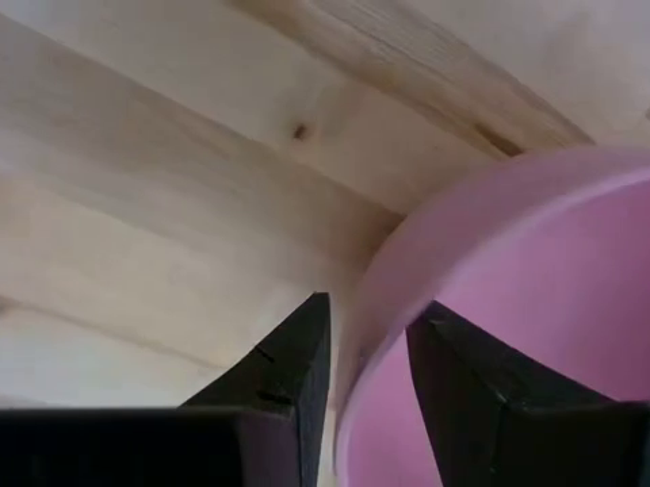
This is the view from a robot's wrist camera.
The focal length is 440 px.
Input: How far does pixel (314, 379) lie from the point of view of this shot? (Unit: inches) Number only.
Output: 2.8
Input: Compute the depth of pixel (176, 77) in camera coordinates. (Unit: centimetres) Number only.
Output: 14.1
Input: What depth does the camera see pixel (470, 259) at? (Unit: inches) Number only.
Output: 3.9
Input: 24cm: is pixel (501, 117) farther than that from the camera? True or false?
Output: false
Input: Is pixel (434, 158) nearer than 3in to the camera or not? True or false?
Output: false
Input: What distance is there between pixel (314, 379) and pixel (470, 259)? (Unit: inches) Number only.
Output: 1.9
